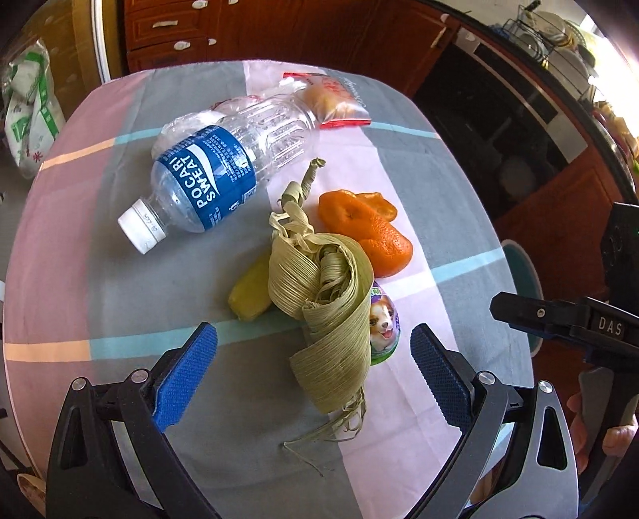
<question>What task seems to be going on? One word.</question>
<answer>Sorting</answer>
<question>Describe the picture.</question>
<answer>A gripper with blue pads faces a round, cloth-covered kitchen table holding a plastic water bottle, an orange peel, a tied dried leaf bundle, a banana-like yellow item, a colourful egg-shaped item and some plastic packaging.</answer>
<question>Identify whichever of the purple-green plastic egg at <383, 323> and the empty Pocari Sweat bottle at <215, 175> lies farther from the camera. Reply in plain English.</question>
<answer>The farther one is the purple-green plastic egg.</answer>
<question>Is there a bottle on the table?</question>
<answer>Yes, a clear plastic bottle is lying on the table.</answer>
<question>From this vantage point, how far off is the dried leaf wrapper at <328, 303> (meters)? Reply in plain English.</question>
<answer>Approximately 0.12 metres.</answer>
